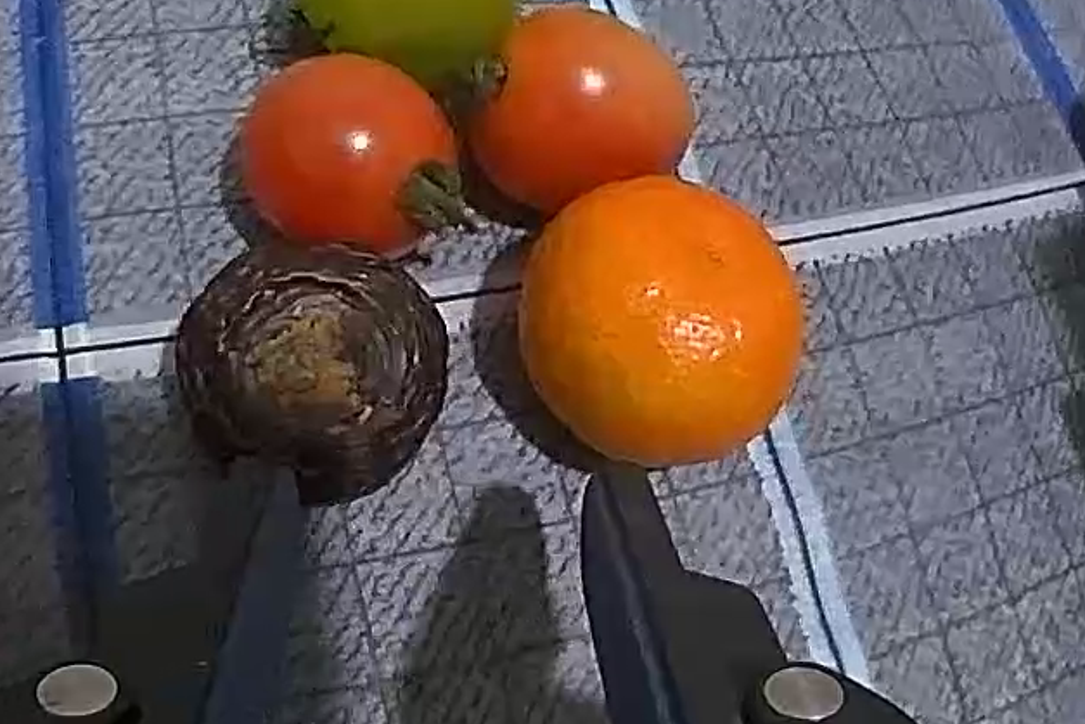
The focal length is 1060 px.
**If a push sent the orange fruit near 654,317 sliding toward the dark round fruit near 308,355, which direction would it head from the camera's viewpoint, left or right?**
Left

**Suppose the robot is aiming for the orange fruit near 654,317 but is positioned above the dark round fruit near 308,355 by mistake. To fix this, should it move right or left?**
Right

